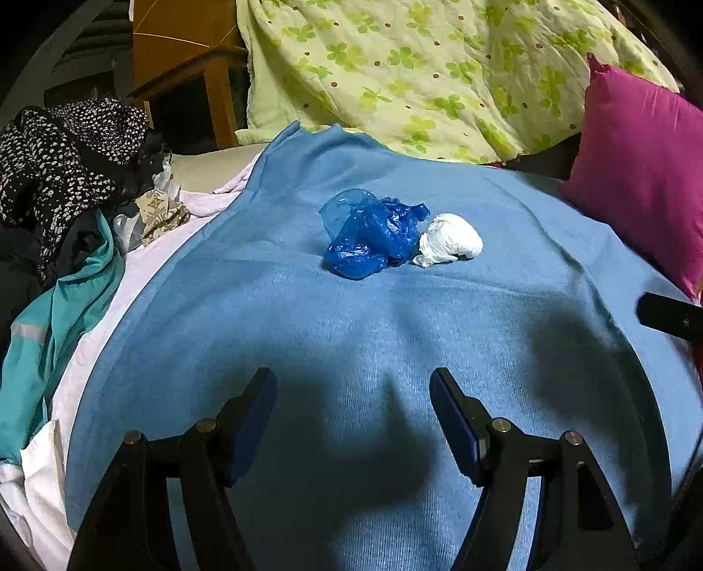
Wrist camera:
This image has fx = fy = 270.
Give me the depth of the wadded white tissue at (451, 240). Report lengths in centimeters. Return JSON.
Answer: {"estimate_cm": 24}
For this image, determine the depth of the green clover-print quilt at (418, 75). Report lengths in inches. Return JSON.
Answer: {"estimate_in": 25}
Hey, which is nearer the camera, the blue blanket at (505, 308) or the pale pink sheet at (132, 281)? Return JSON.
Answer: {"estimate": "blue blanket"}
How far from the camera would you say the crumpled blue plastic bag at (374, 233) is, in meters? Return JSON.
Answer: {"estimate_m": 0.23}
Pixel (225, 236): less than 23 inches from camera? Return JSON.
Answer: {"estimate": true}
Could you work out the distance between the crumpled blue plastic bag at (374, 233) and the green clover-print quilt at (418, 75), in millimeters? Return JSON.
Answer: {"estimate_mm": 811}
